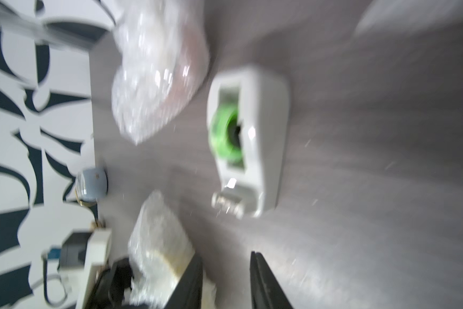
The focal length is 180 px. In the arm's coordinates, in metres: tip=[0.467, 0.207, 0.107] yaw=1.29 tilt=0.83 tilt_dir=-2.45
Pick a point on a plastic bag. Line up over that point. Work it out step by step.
Plastic bag: at (158, 33)
Where the gripper would land: (299, 216)
Error right in the image ≈ -0.102 m
Error up in the image ≈ 0.156 m
Image right, in the arm's axes = (cos(yaw), sin(yaw)) = (cos(1.29), sin(1.29)) = (0.277, 0.961)
Image up, in the arm's axes = (-sin(yaw), cos(yaw)) = (-0.961, 0.277)
Move = error right × image right + error up × image up = -0.102 × (0.277, 0.961) + 0.156 × (-0.961, 0.277) = (-0.178, -0.055) m
New position = tip + move = (0.467, 0.207) + (-0.178, -0.055) = (0.289, 0.152) m
Distance to move = √((-0.178)² + (-0.055)²) = 0.186 m
Already lined up (within 0.02 m)? 0.186 ≥ 0.02, so no
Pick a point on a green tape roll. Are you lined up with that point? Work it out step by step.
Green tape roll: at (224, 142)
Where the gripper would land: (299, 216)
Error right in the image ≈ -0.037 m
Error up in the image ≈ 0.061 m
Image right, in the arm's axes = (cos(yaw), sin(yaw)) = (cos(1.29), sin(1.29)) = (0.277, 0.961)
Image up, in the arm's axes = (-sin(yaw), cos(yaw)) = (-0.961, 0.277)
Move = error right × image right + error up × image up = -0.037 × (0.277, 0.961) + 0.061 × (-0.961, 0.277) = (-0.069, -0.019) m
New position = tip + move = (0.467, 0.207) + (-0.069, -0.019) = (0.398, 0.188) m
Distance to move = √((-0.069)² + (-0.019)²) = 0.072 m
Lined up (within 0.02 m)? 0.072 ≥ 0.02, so no
